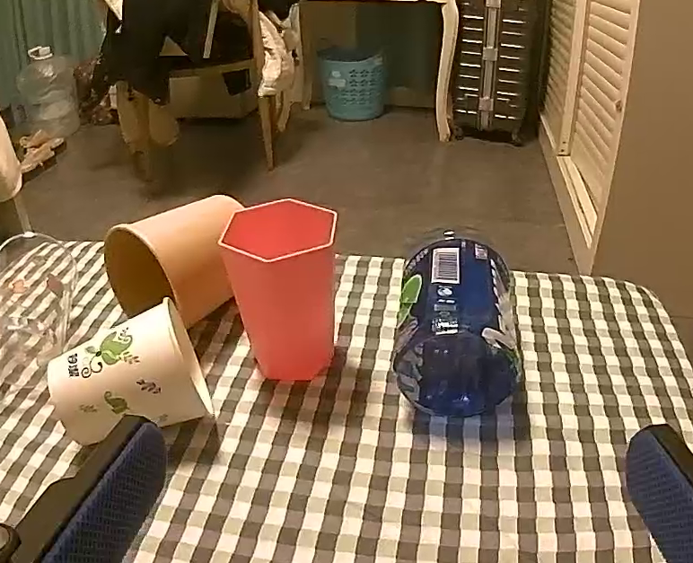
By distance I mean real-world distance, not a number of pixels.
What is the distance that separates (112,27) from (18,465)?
1622 mm

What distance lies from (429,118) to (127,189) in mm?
1343

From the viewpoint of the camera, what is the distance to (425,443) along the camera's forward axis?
28.6 centimetres

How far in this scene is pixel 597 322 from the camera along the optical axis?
14.30 inches

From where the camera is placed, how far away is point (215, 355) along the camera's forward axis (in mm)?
353

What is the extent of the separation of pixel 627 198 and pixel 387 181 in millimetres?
937

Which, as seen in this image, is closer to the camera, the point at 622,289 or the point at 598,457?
the point at 598,457

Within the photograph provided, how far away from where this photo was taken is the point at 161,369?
0.266m

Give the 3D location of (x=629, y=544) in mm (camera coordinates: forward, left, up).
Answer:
(216, -131, -127)

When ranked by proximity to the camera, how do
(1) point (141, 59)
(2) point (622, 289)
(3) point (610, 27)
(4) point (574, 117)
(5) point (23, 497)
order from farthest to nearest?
(4) point (574, 117) > (1) point (141, 59) > (3) point (610, 27) > (2) point (622, 289) > (5) point (23, 497)

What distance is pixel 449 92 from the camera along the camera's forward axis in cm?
210.6

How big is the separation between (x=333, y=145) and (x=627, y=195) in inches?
51.89

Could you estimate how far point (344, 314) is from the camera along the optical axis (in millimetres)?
384

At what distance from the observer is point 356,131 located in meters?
2.254

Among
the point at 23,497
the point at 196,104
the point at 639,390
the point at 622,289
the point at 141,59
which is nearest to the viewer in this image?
the point at 23,497

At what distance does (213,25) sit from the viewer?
1439 millimetres

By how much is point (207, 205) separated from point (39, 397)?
175 millimetres

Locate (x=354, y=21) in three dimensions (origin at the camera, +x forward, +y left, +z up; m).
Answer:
(2.317, -0.016, 1.173)

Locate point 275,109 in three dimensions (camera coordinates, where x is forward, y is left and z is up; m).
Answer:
(1.949, 0.268, 0.623)

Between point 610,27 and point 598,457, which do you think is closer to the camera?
point 598,457

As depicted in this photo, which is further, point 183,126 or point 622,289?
point 183,126

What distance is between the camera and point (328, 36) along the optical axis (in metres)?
2.393

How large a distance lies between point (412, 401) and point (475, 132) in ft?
6.830
